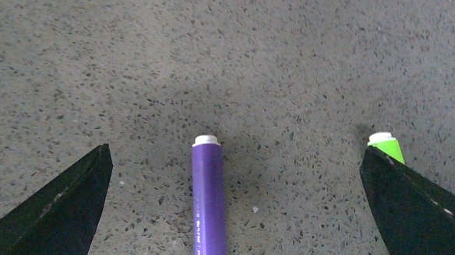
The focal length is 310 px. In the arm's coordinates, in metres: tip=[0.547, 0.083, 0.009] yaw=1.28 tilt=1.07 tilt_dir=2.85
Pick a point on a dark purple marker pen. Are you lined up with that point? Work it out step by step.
Dark purple marker pen: pixel (209, 225)
Spot straight below the gripper: (221, 198)
Gap right in the picture ≈ -0.005 m
Gap up in the picture ≈ -0.011 m
Picture right, in the arm's axes = (cos(yaw), sin(yaw)) = (cos(1.28), sin(1.28)) = (0.287, 0.958)
Picture up, in the arm's axes = (-sin(yaw), cos(yaw)) = (-0.958, 0.287)
Move = gap right × picture right + gap up × picture up = -0.005 × (0.287, 0.958) + (-0.011) × (-0.958, 0.287) = (0.009, -0.008) m
Target = tip + move = (0.547, 0.083) + (0.009, -0.008) = (0.556, 0.075) m
Distance to move = √(0.009² + (-0.008)²) = 0.012 m
Lined up (within 0.02 m)? 0.012 < 0.02, so yes
